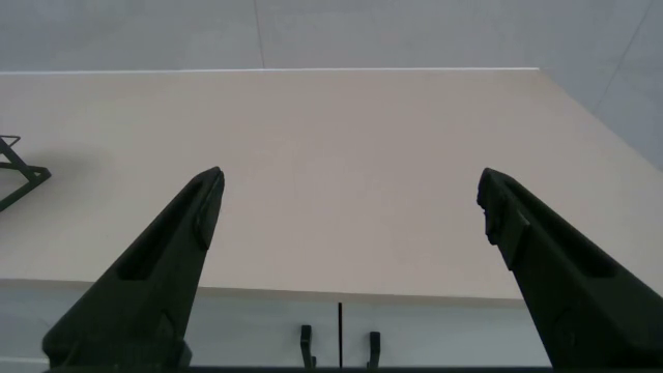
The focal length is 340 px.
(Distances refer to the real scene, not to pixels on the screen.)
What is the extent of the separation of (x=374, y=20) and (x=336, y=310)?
0.61 metres

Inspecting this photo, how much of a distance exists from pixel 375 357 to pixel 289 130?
32.6 centimetres

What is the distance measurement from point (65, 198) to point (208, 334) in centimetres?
24.0

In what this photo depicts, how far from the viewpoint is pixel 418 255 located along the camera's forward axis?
1.126ft

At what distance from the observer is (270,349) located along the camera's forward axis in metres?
0.43

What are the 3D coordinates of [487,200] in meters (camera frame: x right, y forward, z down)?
(0.054, 0.117, 0.005)

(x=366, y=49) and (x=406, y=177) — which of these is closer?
(x=406, y=177)

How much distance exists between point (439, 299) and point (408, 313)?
4.4 cm

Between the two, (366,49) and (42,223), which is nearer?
(42,223)

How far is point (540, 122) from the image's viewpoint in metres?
0.51

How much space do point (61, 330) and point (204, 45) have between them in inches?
31.81

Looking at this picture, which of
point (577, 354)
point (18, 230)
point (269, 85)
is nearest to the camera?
point (577, 354)

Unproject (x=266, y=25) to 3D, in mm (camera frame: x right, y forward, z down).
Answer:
(-136, 727, -345)

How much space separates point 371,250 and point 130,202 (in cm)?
29.1

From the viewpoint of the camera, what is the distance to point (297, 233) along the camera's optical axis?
36.7 cm

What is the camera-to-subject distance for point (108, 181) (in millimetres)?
431

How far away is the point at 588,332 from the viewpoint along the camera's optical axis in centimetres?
6.8

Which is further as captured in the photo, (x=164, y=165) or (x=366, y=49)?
(x=366, y=49)

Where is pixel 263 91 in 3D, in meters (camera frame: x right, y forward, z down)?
(-0.117, 0.595, -0.165)

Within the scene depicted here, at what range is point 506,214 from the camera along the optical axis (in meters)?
0.10

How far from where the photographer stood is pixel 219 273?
1.103 feet

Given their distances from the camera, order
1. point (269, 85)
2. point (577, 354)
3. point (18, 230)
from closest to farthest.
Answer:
1. point (577, 354)
2. point (18, 230)
3. point (269, 85)

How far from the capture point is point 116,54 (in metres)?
0.77
